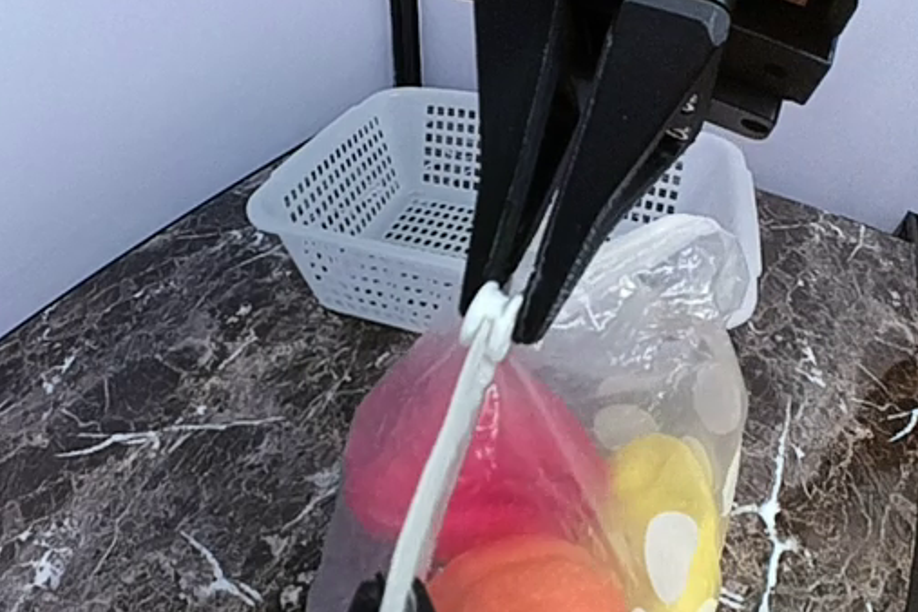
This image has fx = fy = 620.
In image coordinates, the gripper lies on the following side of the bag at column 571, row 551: left.
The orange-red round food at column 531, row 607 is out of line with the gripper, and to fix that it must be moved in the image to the left.
